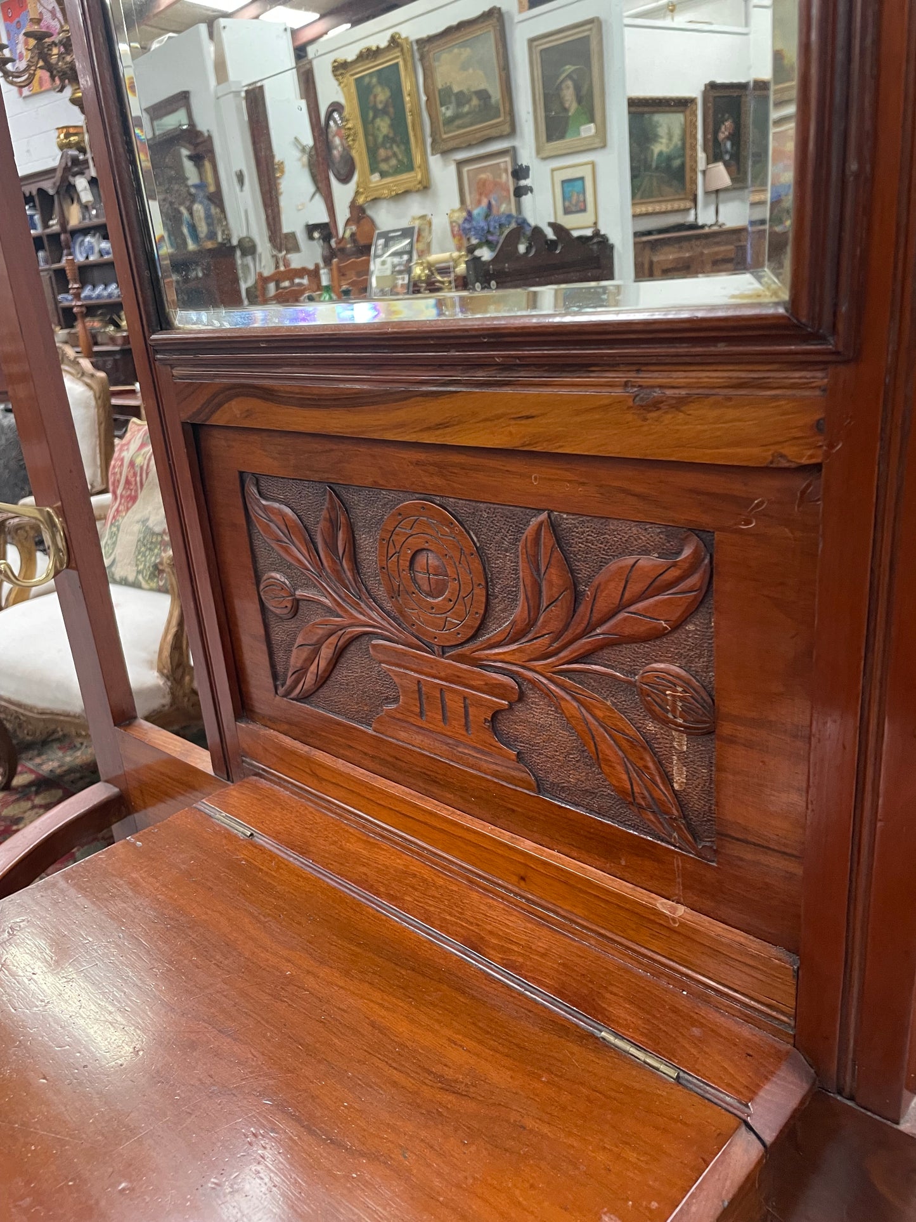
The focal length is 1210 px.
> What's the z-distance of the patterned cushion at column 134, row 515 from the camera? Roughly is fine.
approx. 2.5 m
